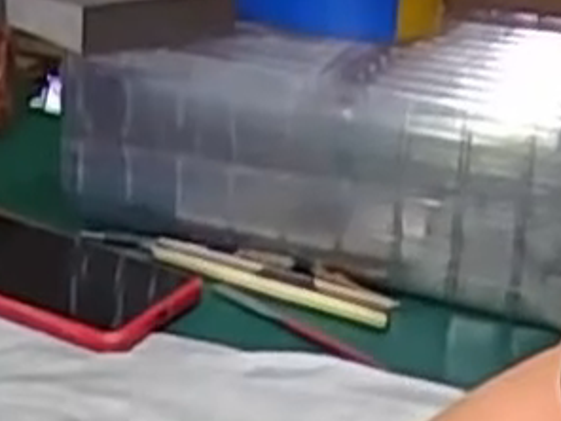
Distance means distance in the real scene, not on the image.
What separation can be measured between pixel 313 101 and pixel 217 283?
97 mm

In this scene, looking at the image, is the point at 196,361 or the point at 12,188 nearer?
the point at 196,361

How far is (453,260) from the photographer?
2.147ft

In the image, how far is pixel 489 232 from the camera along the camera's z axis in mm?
643

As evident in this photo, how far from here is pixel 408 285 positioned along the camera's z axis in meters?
0.667

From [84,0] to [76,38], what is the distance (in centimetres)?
2.0

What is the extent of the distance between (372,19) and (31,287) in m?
0.273

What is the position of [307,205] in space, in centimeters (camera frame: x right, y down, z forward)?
(1.3, -0.2, 67.9)

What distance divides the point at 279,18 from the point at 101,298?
0.579 feet

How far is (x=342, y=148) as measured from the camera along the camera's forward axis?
2.160ft

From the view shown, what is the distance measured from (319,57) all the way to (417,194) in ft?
0.304

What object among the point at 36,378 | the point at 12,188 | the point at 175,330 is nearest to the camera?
the point at 36,378

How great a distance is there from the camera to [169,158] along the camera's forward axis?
679mm

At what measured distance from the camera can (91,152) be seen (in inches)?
27.27

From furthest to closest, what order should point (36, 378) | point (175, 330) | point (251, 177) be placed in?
point (251, 177) > point (175, 330) > point (36, 378)

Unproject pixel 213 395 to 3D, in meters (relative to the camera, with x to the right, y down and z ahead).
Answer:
(-0.026, 0.073, 0.551)

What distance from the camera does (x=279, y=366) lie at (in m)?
0.568

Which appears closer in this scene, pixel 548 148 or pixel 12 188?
pixel 548 148

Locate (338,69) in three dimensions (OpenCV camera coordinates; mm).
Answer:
(28, -69, 684)

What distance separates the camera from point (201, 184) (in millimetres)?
685

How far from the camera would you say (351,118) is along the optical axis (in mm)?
652

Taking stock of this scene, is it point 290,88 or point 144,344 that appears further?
point 290,88

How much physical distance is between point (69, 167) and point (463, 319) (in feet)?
0.696
